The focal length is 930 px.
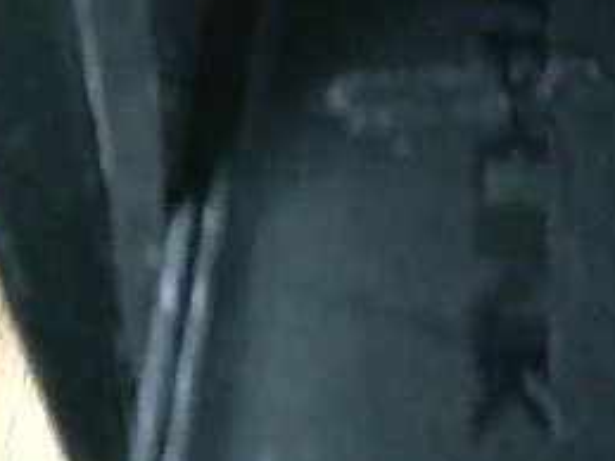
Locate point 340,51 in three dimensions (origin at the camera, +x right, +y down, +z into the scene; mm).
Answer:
(2, -7, 41)

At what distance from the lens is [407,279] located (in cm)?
3.5

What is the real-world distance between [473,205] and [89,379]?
0.060 feet

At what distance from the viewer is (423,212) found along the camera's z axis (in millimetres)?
37

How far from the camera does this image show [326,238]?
1.45 inches

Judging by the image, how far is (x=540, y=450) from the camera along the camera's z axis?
0.104ft

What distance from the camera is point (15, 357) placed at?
0.435 ft

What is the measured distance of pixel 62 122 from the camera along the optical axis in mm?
37

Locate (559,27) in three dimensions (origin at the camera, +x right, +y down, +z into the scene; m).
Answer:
(0.011, -0.009, 0.039)

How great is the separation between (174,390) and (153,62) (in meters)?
0.013

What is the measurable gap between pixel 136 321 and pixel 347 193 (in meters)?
0.011

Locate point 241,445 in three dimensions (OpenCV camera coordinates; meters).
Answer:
(-0.002, 0.008, 0.034)

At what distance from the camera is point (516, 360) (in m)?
0.033

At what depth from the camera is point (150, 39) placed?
3.8 cm

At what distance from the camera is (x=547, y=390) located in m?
0.033
